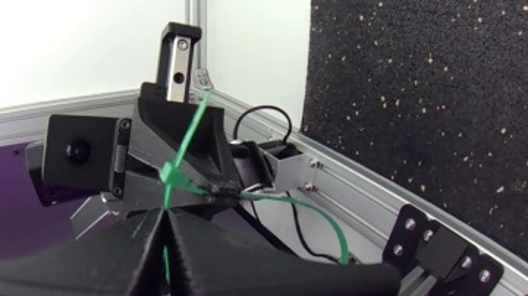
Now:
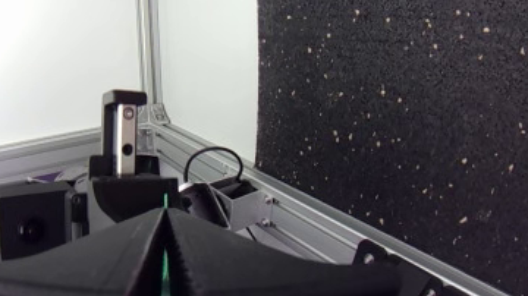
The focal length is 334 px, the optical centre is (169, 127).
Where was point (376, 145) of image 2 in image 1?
[421, 112]
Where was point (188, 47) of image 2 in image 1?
[237, 13]
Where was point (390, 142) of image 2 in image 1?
[435, 109]
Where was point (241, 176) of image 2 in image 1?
[287, 139]
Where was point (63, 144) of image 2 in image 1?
[110, 102]
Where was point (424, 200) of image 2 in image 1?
[465, 167]
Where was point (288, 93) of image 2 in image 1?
[338, 58]
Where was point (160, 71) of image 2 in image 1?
[206, 36]
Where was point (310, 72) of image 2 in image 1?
[361, 39]
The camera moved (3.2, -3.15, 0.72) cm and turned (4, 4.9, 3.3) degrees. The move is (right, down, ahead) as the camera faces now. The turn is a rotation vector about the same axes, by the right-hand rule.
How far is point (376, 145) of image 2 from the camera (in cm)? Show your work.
In image 1: (421, 112)
Lens distortion: too large to triangulate
Depth ≈ 31.8 cm
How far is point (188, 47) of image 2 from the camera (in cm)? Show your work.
In image 1: (237, 13)
Lens distortion: too large to triangulate
Depth ≈ 65.8 cm
